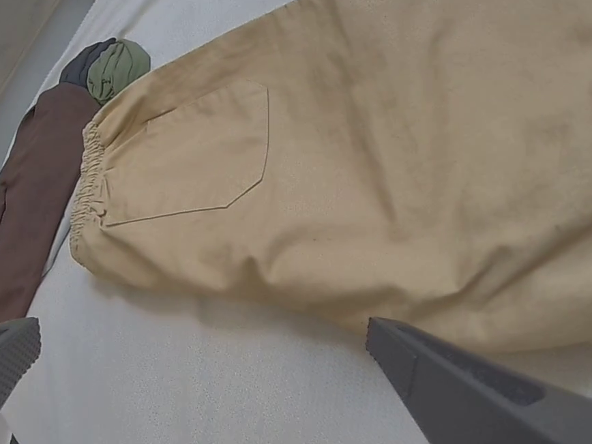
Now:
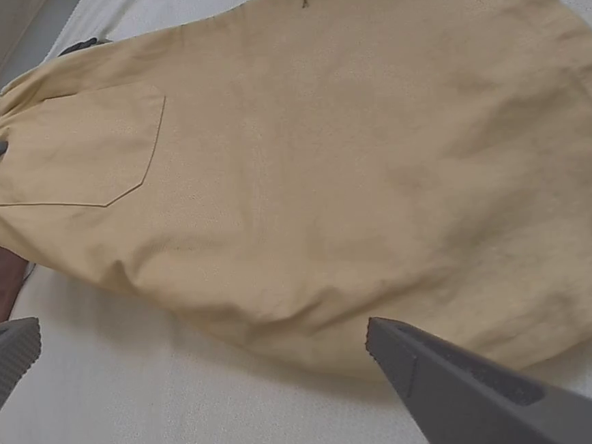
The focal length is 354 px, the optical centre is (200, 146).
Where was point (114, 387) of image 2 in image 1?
[141, 381]
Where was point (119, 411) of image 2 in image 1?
[147, 405]
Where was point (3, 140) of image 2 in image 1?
moved
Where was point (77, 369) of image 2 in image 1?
[101, 364]
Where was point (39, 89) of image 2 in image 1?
moved
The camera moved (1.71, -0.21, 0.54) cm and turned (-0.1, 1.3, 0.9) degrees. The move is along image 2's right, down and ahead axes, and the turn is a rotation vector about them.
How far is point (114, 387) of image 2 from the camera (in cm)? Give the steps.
Match in image 1: (141, 381)
Lens distortion: too large to triangulate
Depth by eye ~ 22.4 cm
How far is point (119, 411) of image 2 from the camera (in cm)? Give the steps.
Match in image 1: (147, 405)
Lens distortion: too large to triangulate
Depth by eye ~ 20.8 cm
